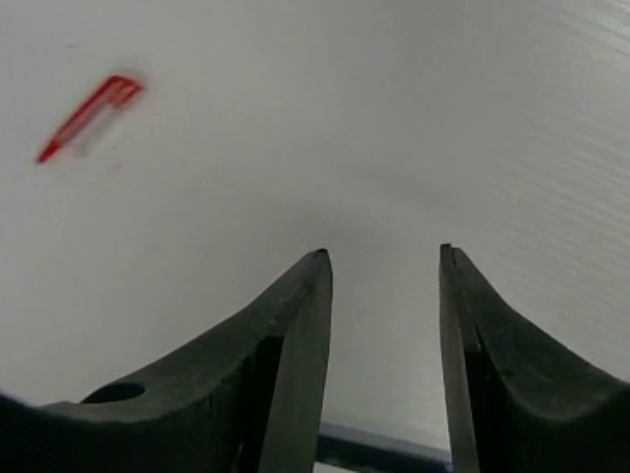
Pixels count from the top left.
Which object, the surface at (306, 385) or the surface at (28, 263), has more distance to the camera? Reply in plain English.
The surface at (28, 263) sits farther back.
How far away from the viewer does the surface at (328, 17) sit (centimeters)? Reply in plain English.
It's 22.5cm away.
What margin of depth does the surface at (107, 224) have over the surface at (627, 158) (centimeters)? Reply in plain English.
Depth difference is 5.6cm.
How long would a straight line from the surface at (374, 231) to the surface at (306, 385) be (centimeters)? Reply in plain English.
About 12.3cm apart.
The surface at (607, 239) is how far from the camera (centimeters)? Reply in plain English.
Its depth is about 21.1cm.
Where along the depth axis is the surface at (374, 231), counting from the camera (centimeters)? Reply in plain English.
Somewhere near 23.3cm.
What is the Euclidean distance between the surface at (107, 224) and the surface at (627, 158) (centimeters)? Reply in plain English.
That's roughly 18.6cm.
